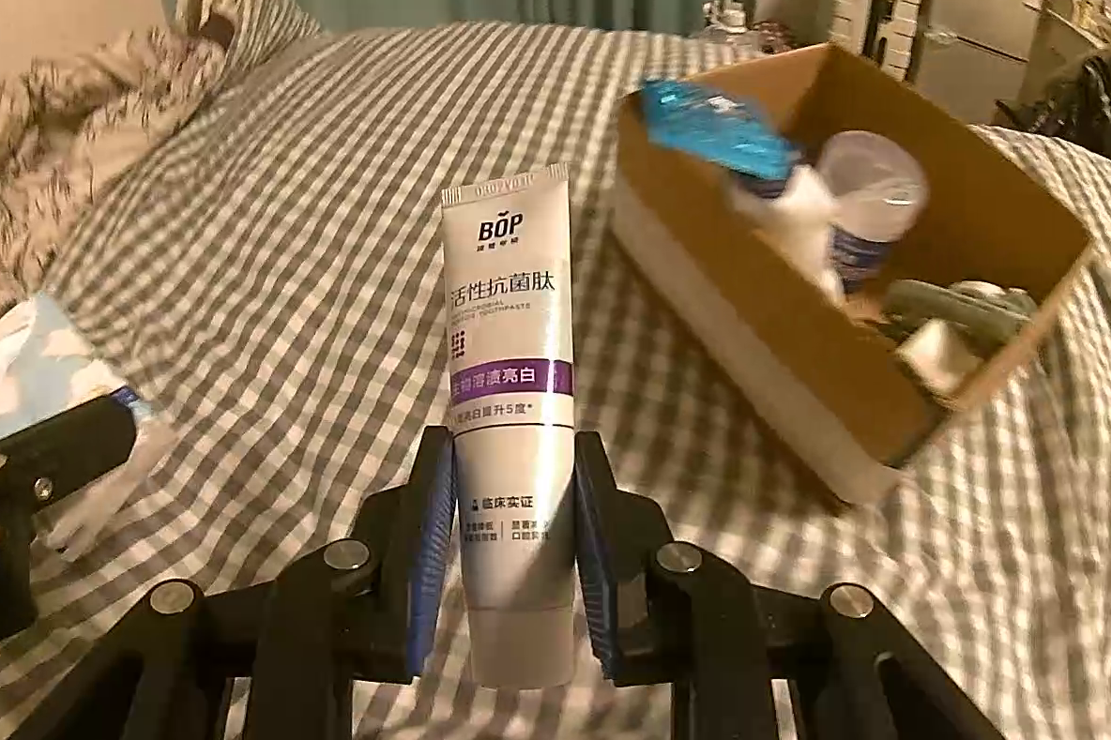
The cup is where the toothpaste tube needs to go. Does it have to move closer to the camera or farther from the camera?
Answer: Farther
Is the toothpaste tube too wide to fit between the fingers when they open to 40 mm?
Answer: No
Which is it for the box seen at x=980, y=390 to reach the cup: farther from the camera, or closer to it?
Answer: Farther
Keeping the camera still, which direction would the cup have to move to be centred left-to-right in the image? Answer left or right.
Answer: Left
To get to the cup, does the box seen at x=980, y=390 need to travel up or down in the frame?
Answer: Up
Someone wants to drag the cup to the toothpaste tube. Do they drag it right or left in the picture?
Answer: Left
If the toothpaste tube stays put, which way does the box seen at x=980, y=390 go to reach it, right or left?
Answer: Left
The toothpaste tube remains still. In the picture, must the cup travel down or up to get to it?
Answer: Down
